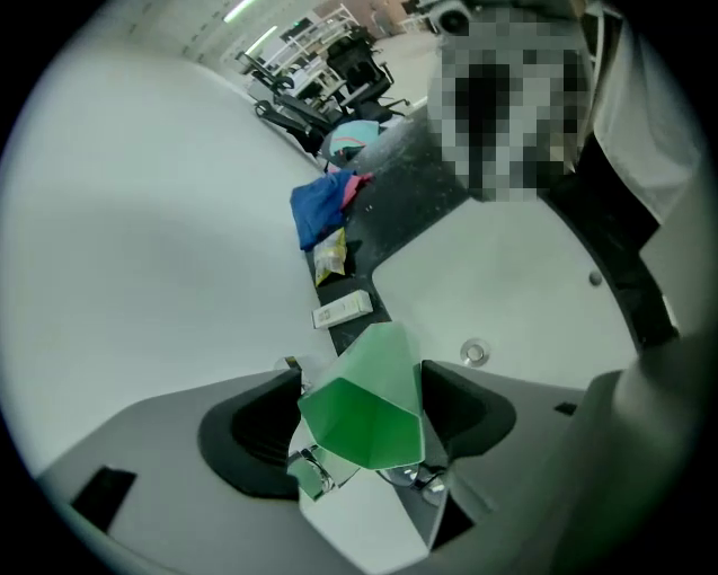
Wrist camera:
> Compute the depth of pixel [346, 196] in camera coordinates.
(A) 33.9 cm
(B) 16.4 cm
A
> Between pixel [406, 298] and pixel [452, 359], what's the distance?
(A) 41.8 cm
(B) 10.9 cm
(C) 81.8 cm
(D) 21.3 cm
B
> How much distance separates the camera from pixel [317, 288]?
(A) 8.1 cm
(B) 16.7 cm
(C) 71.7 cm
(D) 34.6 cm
D
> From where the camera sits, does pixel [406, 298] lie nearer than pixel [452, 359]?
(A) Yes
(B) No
B
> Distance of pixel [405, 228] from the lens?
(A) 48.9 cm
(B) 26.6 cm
B
